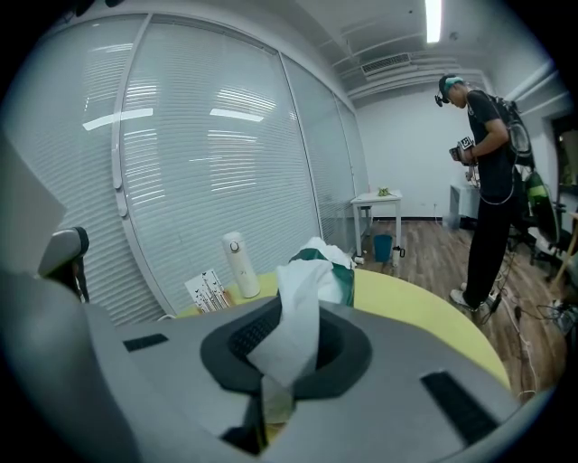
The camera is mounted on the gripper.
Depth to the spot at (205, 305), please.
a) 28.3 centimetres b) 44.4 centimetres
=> a) 28.3 centimetres
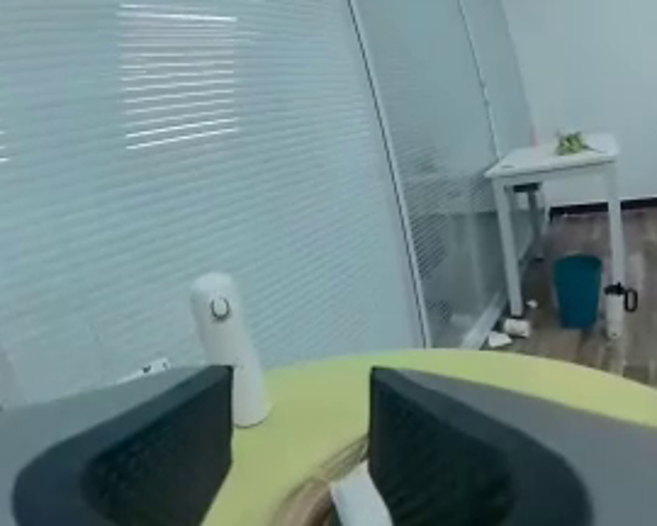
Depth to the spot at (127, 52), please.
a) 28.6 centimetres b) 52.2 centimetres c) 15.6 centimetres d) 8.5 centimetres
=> b) 52.2 centimetres
